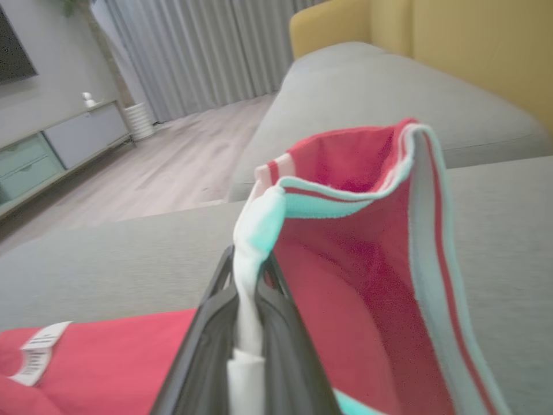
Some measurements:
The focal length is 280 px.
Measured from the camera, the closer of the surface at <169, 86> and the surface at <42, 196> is the surface at <42, 196>.
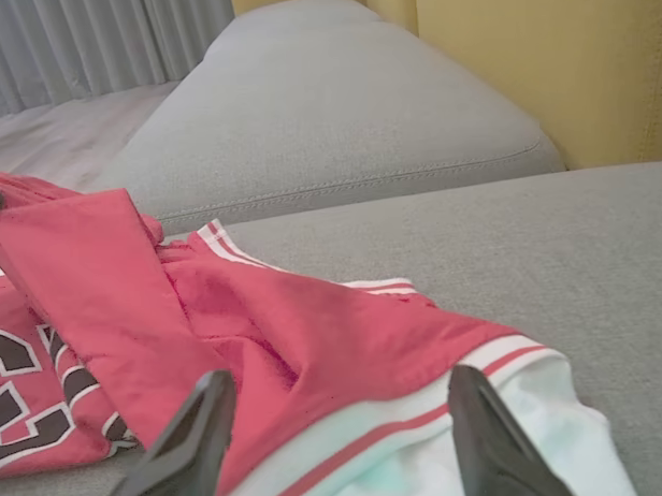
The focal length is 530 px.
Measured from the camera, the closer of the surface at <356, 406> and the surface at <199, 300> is the surface at <356, 406>.
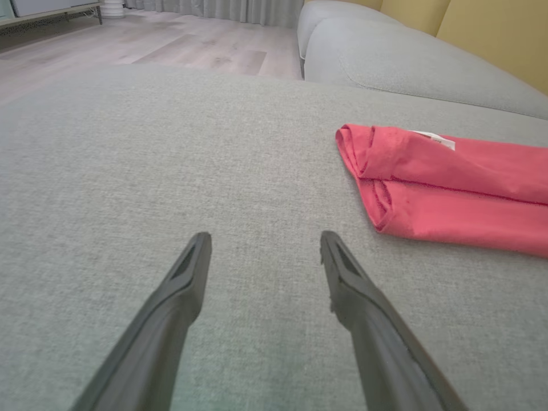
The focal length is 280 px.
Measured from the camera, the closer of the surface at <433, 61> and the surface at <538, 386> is the surface at <538, 386>.
